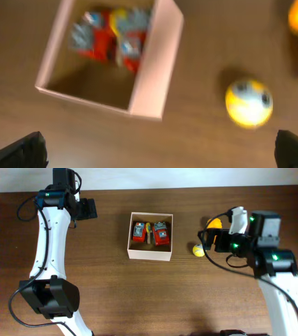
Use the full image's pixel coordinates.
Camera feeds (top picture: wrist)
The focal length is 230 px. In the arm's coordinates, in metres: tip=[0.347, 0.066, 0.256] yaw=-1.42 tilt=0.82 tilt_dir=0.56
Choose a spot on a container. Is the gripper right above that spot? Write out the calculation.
Container: at (151, 69)
Going straight down, the gripper lands at: (226, 136)
Gap right in the image ≈ -0.086 m
Gap up in the image ≈ 0.090 m
Image right, in the arm's axes = (cos(yaw), sin(yaw)) = (cos(-1.42), sin(-1.42)) = (0.150, -0.989)
Image up, in the arm's axes = (-sin(yaw), cos(yaw)) = (0.989, 0.150)
Move = gap right × image right + gap up × image up = -0.086 × (0.150, -0.989) + 0.090 × (0.989, 0.150) = (0.076, 0.099) m
New position = tip + move = (0.347, 0.066) + (0.076, 0.099) = (0.423, 0.165) m
Distance to move = √(0.076² + 0.099²) = 0.125 m
Lined up (within 0.02 m)? 0.125 ≥ 0.02, so no
